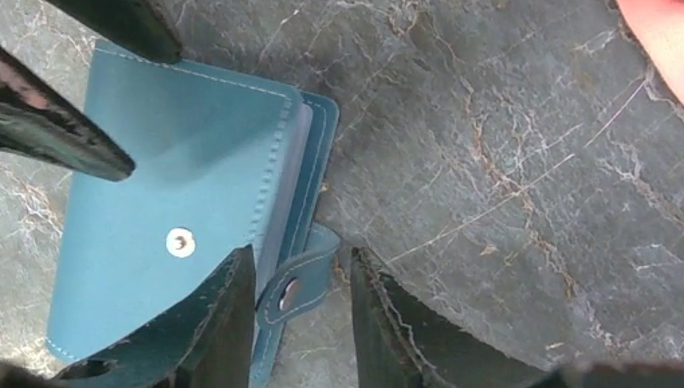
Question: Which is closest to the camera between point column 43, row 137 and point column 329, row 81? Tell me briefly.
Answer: Point column 43, row 137 is nearer the lens.

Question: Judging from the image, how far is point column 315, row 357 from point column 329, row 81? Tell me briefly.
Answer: Best guess: 9.6 cm.

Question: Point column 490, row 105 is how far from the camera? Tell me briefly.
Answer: 18.5 cm, roughly.

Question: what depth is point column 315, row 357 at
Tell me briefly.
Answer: It's about 20.4 cm away.

